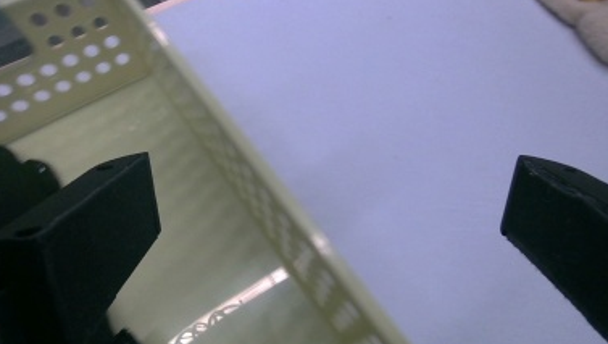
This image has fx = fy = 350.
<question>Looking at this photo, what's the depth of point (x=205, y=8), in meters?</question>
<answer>0.323</answer>
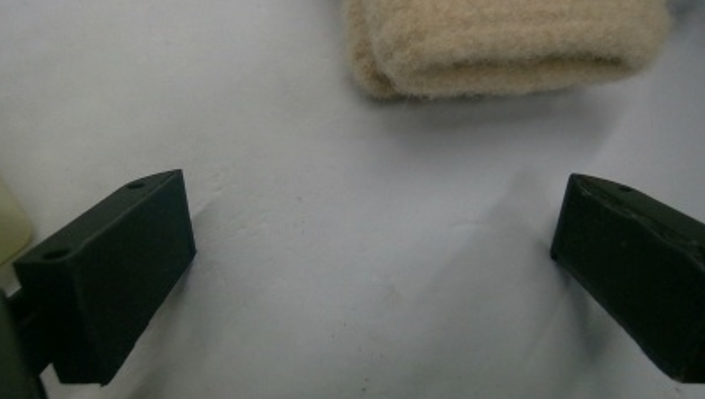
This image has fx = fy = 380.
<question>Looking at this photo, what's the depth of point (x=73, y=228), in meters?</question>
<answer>0.060</answer>
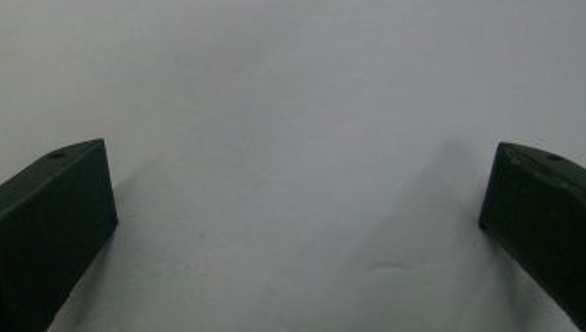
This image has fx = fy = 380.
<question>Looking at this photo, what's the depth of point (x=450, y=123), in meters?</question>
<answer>0.112</answer>
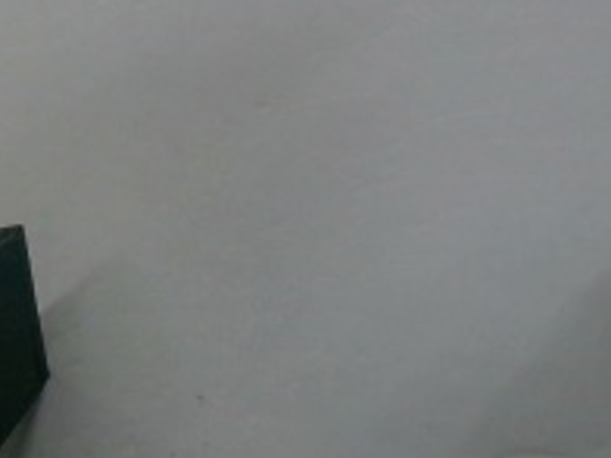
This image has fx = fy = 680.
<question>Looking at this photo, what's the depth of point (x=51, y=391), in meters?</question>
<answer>0.092</answer>
